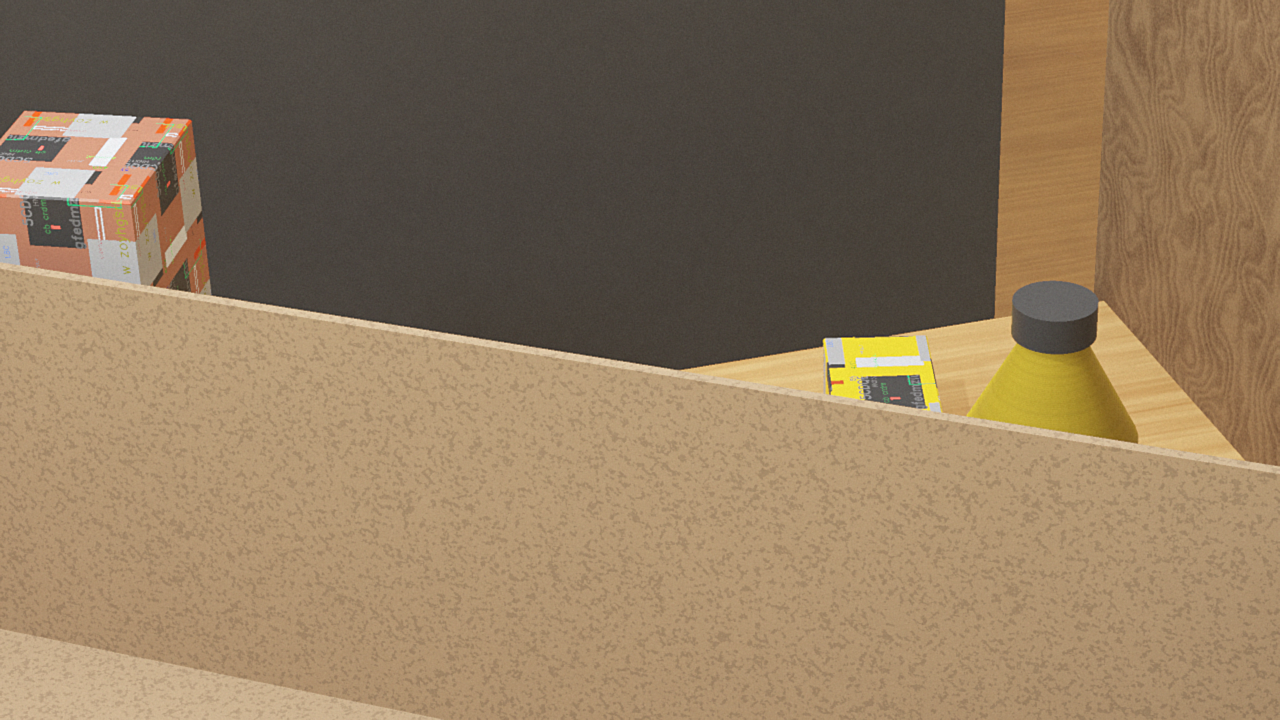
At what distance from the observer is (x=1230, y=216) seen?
124.8cm

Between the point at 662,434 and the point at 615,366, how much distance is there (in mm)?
29

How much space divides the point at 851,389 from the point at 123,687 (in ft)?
1.092

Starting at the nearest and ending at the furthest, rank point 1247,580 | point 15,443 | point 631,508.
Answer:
point 1247,580 < point 631,508 < point 15,443

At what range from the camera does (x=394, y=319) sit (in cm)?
151.2

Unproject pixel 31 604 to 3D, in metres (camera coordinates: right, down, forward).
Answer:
(-0.241, 0.097, 1.171)

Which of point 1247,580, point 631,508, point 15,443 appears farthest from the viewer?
point 15,443

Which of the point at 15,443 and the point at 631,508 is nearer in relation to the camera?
the point at 631,508

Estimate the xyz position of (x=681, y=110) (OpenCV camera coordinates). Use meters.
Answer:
(0.021, -0.126, 1.499)

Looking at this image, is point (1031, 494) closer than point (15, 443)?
Yes

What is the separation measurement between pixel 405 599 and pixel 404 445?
6.8 centimetres

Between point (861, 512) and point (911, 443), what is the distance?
35 millimetres

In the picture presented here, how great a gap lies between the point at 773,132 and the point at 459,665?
1.616 ft

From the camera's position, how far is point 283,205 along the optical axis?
146.4 centimetres

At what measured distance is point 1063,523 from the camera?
0.982 m

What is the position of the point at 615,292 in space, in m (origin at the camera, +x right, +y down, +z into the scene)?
(-0.013, -0.035, 1.539)

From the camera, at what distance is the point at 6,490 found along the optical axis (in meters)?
1.146

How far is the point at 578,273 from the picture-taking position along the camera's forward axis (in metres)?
1.528

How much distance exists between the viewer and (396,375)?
1.051 m

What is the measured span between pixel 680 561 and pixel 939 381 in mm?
323

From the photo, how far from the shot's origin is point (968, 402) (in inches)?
52.06

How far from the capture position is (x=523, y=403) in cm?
103.7
